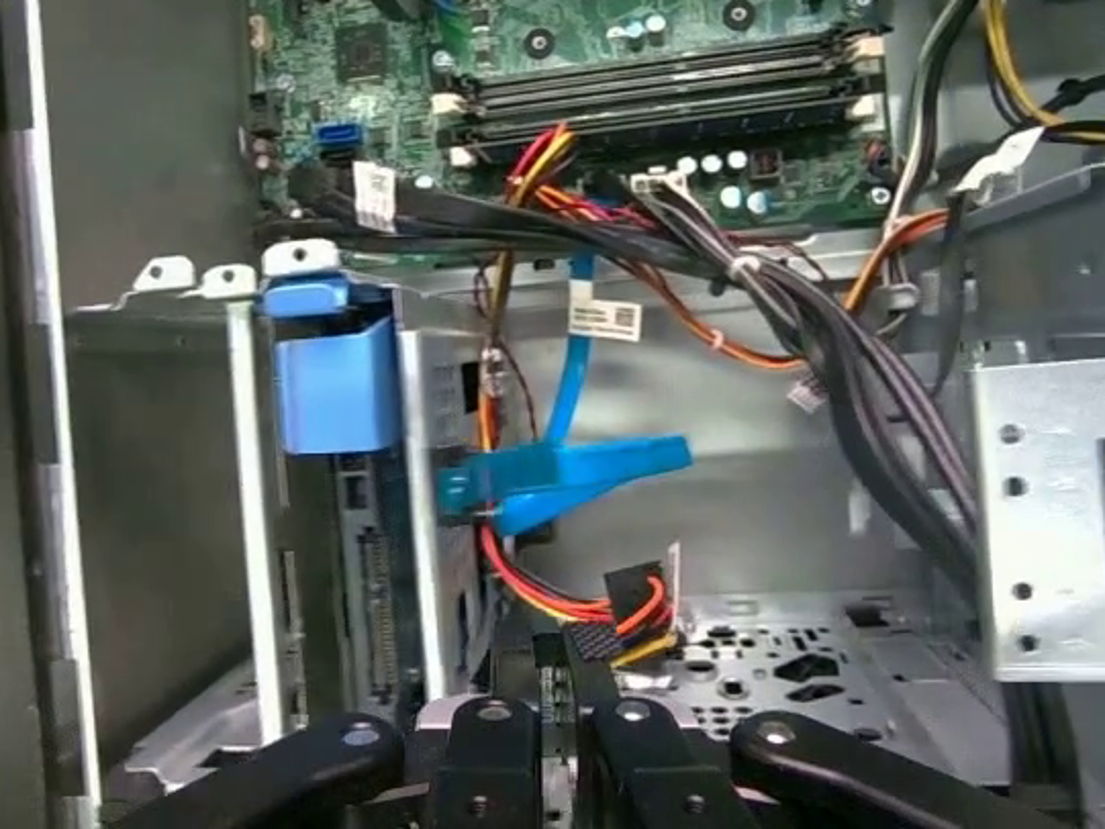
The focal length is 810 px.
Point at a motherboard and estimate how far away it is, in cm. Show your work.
Position in the image: (454, 1)
Opposite edges: (250, 37), (875, 37)
Size in pixels = 875 - 250 = 625 px
Real size ≈ 23.8 cm
Distance from the camera = focal length × real size / size in pixels = 810 × 23.8 / 625 = 30.8 cm
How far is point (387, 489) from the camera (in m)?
0.187
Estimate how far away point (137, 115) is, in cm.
24.5
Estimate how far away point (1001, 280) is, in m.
0.209
